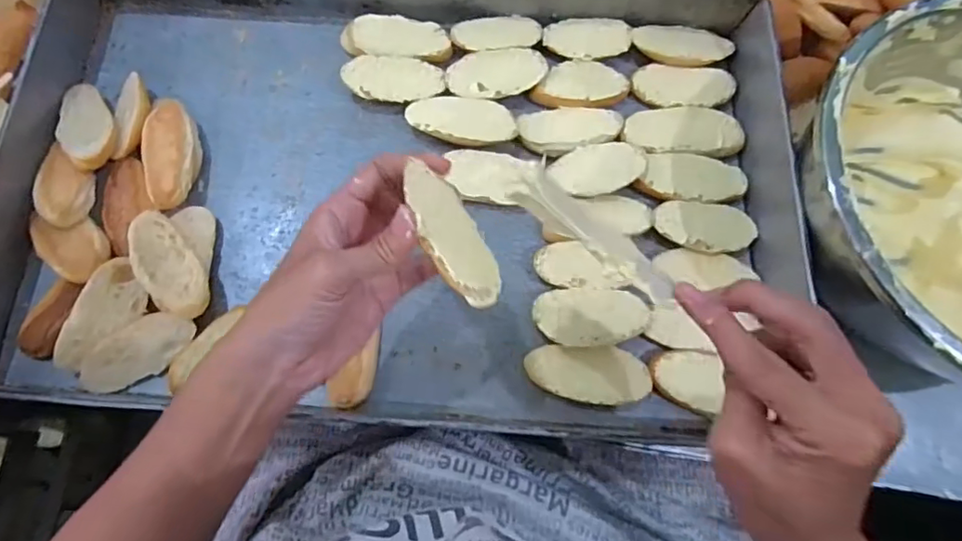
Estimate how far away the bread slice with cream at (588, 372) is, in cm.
41.9
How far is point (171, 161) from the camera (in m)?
0.457
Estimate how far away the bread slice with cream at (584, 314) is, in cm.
43.2
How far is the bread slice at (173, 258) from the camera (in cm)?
42.0
